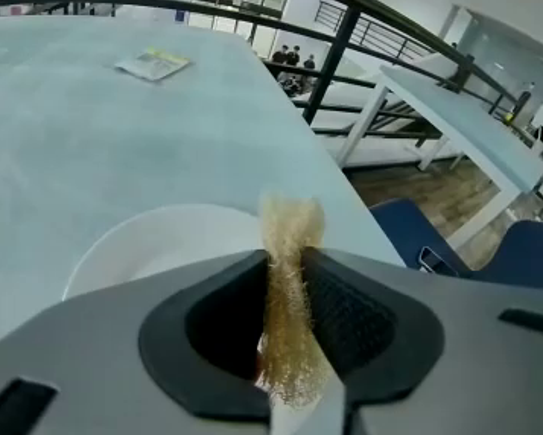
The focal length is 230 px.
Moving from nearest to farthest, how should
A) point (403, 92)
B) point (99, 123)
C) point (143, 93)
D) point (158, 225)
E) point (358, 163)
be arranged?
1. point (158, 225)
2. point (99, 123)
3. point (143, 93)
4. point (403, 92)
5. point (358, 163)

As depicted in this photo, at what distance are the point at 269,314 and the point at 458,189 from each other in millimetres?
2462

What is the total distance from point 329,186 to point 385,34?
5883mm

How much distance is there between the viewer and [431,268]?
23.81 inches

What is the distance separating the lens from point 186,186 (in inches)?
7.18

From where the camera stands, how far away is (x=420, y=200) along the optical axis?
1548 mm

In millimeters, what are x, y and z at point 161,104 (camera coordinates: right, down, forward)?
(-132, -125, 231)

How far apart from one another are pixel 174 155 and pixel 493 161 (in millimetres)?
877

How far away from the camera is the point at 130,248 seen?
0.137 meters

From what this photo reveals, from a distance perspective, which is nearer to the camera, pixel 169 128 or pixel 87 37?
pixel 169 128

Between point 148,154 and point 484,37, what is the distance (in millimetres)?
6234

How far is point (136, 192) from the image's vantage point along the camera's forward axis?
0.539ft

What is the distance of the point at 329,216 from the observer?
0.680 ft

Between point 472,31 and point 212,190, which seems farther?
point 472,31

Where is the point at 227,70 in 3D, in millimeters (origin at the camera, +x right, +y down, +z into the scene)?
(-79, -242, 328)

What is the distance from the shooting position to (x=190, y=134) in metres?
0.217

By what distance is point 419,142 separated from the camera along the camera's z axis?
1735mm

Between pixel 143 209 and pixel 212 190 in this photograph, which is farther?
pixel 212 190

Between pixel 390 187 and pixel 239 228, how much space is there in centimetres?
162.5

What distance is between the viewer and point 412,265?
59.9 centimetres

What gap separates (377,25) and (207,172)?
6.171 m

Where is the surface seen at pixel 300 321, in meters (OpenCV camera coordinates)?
(0.013, 0.052, 0.115)

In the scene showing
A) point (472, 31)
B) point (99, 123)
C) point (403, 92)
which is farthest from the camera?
point (472, 31)
